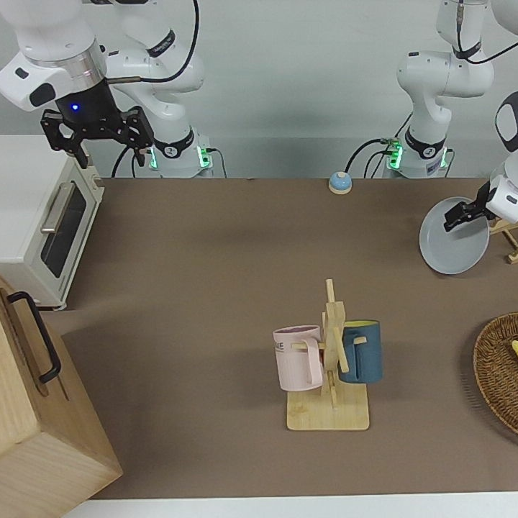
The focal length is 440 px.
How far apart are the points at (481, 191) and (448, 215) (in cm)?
8.5
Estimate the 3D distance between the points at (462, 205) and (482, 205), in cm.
3.8
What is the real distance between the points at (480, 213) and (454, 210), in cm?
5.7
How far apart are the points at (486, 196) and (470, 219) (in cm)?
7.4
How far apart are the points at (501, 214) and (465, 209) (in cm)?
10.0
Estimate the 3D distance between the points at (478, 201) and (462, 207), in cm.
3.3
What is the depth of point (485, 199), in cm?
90.0
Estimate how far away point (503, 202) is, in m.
0.827
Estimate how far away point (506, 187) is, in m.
0.832
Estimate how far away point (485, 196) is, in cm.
89.5
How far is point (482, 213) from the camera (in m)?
0.943
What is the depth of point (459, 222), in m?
0.967
